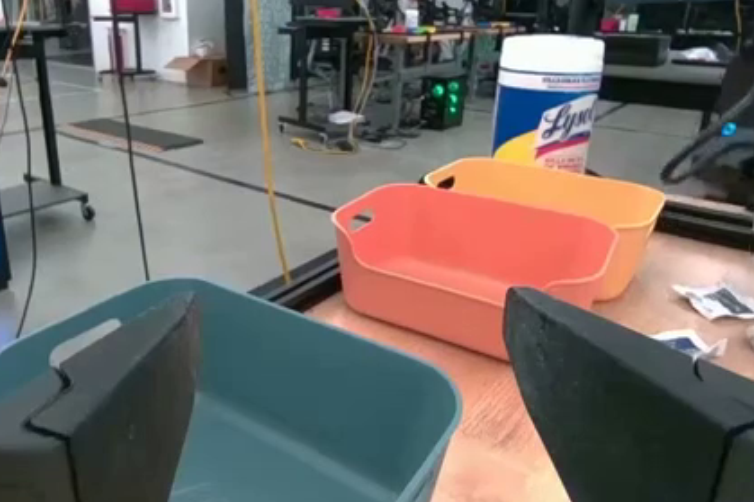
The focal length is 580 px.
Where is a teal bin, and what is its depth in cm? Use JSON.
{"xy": [328, 414], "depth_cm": 31.7}
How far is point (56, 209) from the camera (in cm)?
272.6
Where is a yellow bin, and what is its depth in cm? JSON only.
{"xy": [623, 204], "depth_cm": 57.8}
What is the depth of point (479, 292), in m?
0.52
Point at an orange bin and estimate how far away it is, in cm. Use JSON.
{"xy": [447, 247], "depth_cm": 55.7}
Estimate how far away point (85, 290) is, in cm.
201.3
